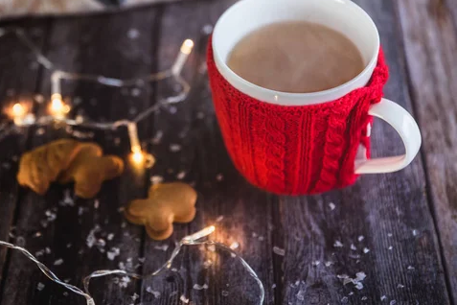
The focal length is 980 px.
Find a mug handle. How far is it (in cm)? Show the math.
Position in the image: (403, 131)
Opposite edges: (383, 172), (401, 107)
Span in pixels = sqrt((401 - 383)^2 + (172 - 107)^2) = 67 px
Real span: about 3.3 cm
Depth = focal length * real span / span in pixels = 980 * 3.3 / 67 = 48.3 cm
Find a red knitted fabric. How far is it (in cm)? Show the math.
Position in the image: (295, 135)
Opposite edges: (222, 133), (368, 137)
Span in pixels = sqrt((368 - 222)^2 + (137 - 133)^2) = 146 px
Real span: about 7.5 cm
Depth = focal length * real span / span in pixels = 980 * 7.5 / 146 = 50.3 cm
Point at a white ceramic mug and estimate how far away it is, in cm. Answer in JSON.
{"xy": [334, 20], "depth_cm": 52.5}
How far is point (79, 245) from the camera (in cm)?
54.5
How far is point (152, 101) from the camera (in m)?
0.61
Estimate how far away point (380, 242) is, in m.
0.53
